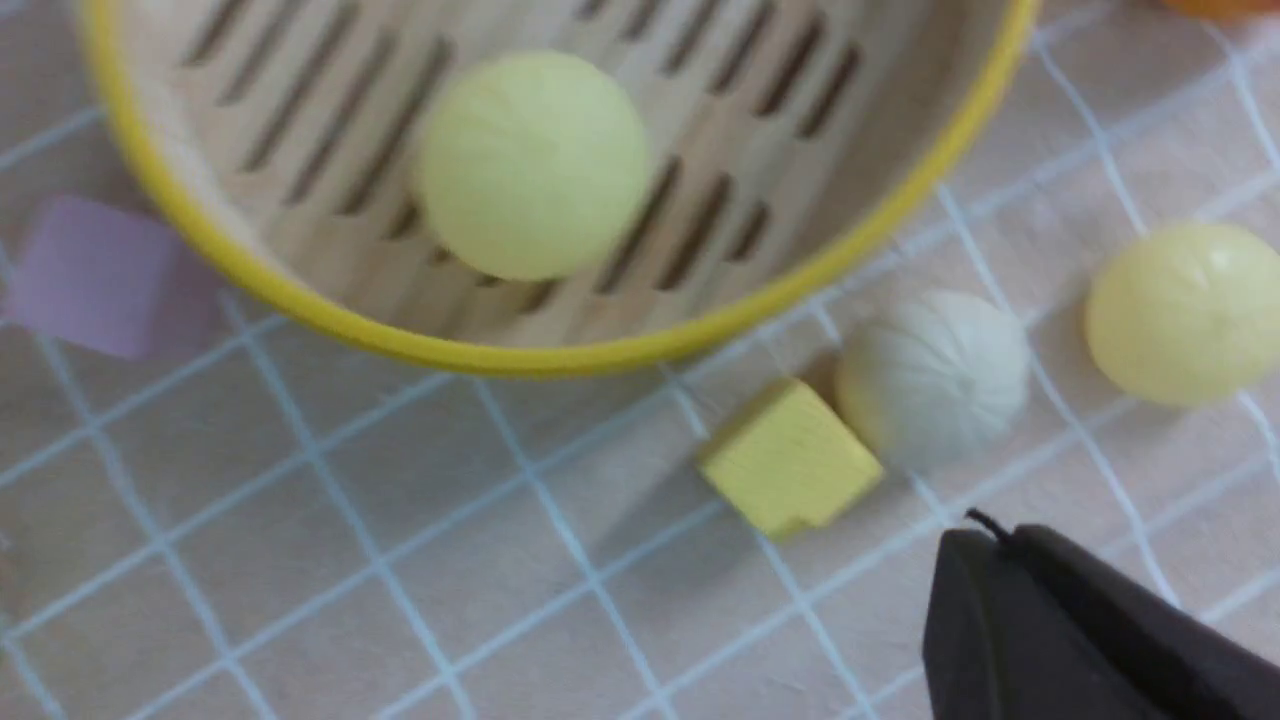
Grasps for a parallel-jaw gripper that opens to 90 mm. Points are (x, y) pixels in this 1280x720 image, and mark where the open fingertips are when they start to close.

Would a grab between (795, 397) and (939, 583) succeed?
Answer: No

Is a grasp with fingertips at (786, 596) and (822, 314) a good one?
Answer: Yes

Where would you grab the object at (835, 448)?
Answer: [[698, 530], [843, 392]]

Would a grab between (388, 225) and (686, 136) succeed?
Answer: Yes

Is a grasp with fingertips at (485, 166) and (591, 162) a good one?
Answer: No

